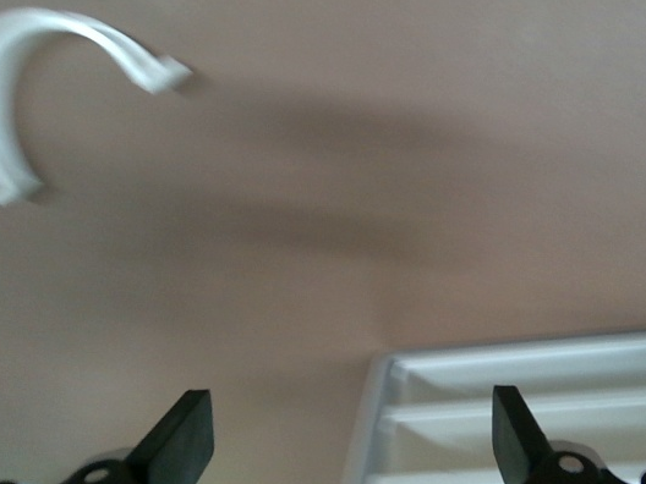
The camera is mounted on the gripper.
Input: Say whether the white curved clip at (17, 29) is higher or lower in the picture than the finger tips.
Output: higher
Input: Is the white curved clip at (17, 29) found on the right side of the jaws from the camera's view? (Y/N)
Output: N
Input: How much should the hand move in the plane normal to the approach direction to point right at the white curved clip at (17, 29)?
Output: 26.0 centimeters left, 18.4 centimeters up
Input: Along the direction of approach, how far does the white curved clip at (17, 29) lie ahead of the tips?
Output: 19.8 centimeters
